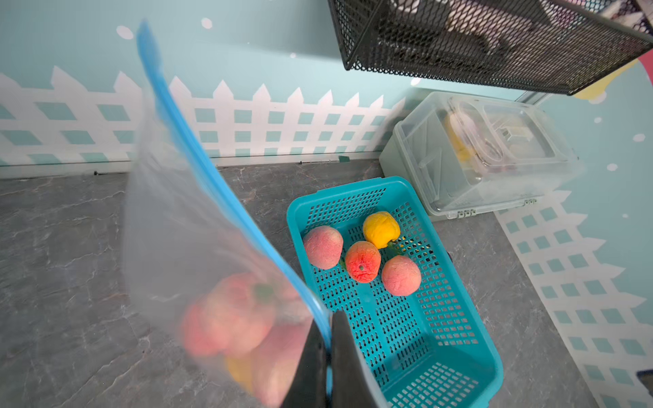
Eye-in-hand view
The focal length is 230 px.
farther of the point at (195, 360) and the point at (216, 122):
the point at (216, 122)
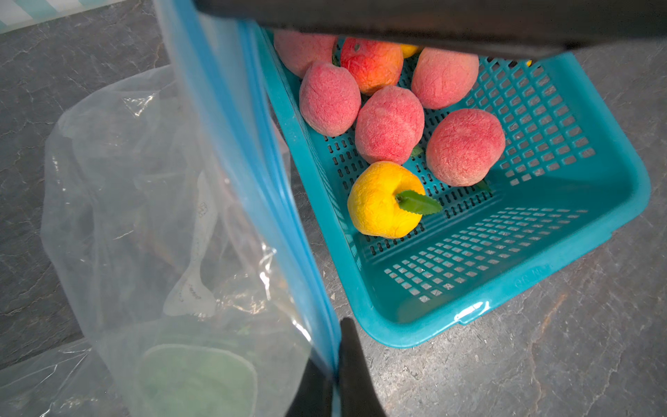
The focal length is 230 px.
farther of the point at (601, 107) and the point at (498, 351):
the point at (498, 351)
